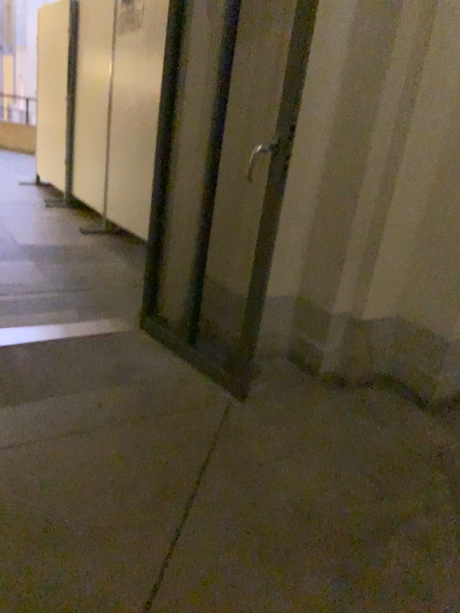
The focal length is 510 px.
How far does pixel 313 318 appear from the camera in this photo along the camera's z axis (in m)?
2.45

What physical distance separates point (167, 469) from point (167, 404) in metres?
0.40

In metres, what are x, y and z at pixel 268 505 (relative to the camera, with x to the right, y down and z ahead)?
(0.12, 0.63, 1.58)

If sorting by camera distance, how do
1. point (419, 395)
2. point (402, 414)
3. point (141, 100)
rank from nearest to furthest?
1. point (402, 414)
2. point (419, 395)
3. point (141, 100)

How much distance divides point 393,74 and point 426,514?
5.33ft

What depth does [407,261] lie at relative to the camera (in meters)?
2.33

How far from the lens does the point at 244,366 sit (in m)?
2.14

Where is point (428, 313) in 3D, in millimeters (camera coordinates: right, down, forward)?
(896, 62, 2307)

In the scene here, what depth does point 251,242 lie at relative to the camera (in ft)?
7.62

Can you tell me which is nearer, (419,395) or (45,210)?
(419,395)

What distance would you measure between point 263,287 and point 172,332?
77 centimetres

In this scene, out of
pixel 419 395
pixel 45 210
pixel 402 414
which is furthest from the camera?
pixel 45 210

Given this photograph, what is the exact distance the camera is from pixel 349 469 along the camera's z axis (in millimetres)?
1811

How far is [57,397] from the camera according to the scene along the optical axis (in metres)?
1.99

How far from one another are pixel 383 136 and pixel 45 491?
5.87ft

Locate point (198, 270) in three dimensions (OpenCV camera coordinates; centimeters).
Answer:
(-14, -13, 237)

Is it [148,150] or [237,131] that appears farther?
[148,150]

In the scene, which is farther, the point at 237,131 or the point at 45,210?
the point at 45,210

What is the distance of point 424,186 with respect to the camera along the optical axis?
7.28 feet

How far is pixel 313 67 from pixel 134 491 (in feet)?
5.89

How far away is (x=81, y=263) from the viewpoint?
359 cm

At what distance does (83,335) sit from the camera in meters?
2.53

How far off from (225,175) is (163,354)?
0.90 meters
